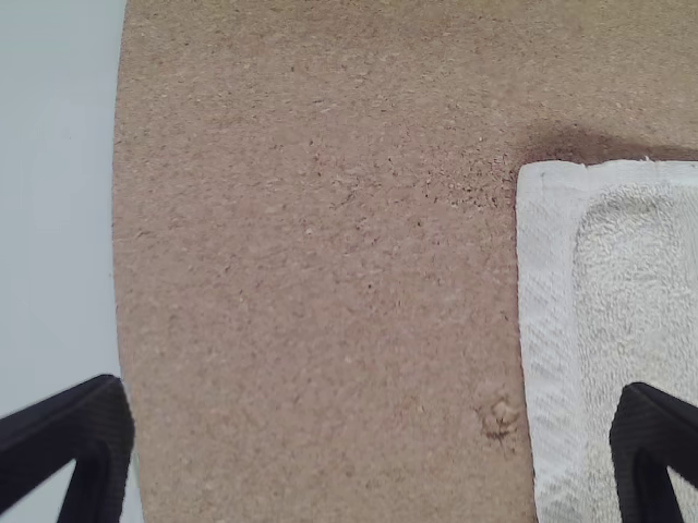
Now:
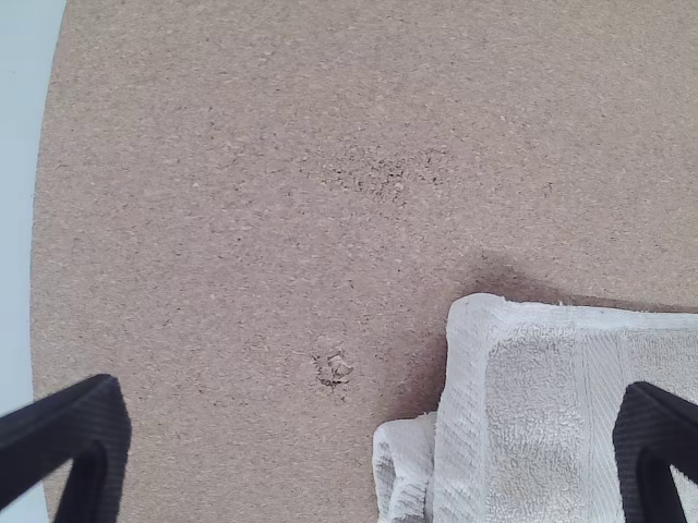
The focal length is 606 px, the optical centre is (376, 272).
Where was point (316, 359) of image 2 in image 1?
[478, 410]
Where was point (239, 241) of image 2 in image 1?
[370, 288]
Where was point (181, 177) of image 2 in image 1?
[290, 224]
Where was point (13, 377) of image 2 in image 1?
hidden
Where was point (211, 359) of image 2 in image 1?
[355, 431]
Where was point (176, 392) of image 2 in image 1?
[317, 477]
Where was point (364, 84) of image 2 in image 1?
[476, 91]
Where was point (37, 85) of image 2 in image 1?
[100, 148]
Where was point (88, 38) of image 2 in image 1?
[152, 89]
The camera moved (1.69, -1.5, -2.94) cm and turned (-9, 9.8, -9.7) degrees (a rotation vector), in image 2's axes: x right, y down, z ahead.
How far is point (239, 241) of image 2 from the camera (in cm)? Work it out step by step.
Match in image 1: (370, 288)
Lens distortion: small
Without the rotation = (370, 288) rotated by (9, -9.8, 9.7) degrees = (270, 182)
Disparity in y = 182 − 241 = -59 px
Pixels from centre = 182 − 272 = -90 px
Depth = (focal length × move down − pixels from centre × move ahead) ÷ disparity = (606 × (-1.5) − (-90) × (-2.94)) ÷ (-59) = (-909 − 264.6) ÷ (-59) = -1173.6 ÷ (-59) = 19.9 cm
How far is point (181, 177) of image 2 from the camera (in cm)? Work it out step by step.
Match in image 1: (290, 224)
Lens distortion: too large to triangulate
Estimated depth ≈ 19.5 cm
